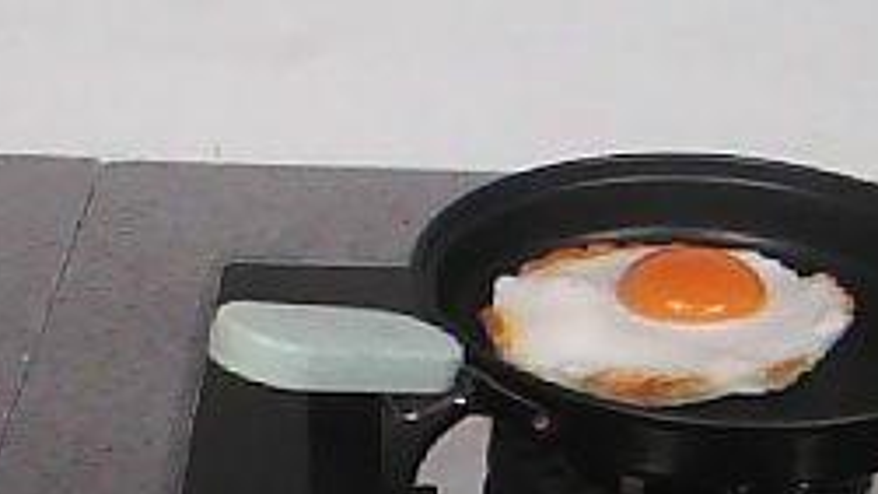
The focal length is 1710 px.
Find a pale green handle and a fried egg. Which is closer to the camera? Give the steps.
Pale green handle: at (295, 348), depth ≈ 36.9 cm
Fried egg: at (638, 324), depth ≈ 47.0 cm
Depths: 36.9 < 47.0
Answer: pale green handle
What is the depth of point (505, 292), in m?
0.488
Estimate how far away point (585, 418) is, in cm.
41.2
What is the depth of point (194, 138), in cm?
73.2
